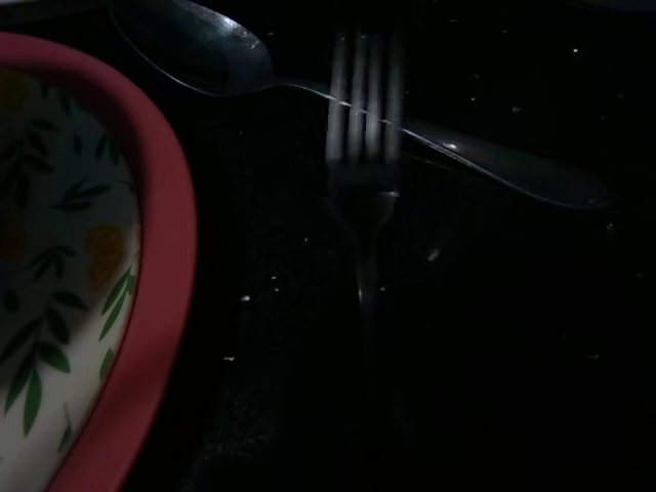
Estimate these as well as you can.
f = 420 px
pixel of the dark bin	dark bin not visible
the red-rimmed floral plate near (155,256) to the spot at pixel (132,176) straight line	0.032 metres
the spot at pixel (326,255) camera range	0.126 metres
fork (x, y)	(362,164)
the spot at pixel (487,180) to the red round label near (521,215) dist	not in the image
spoon pixel	(256,67)
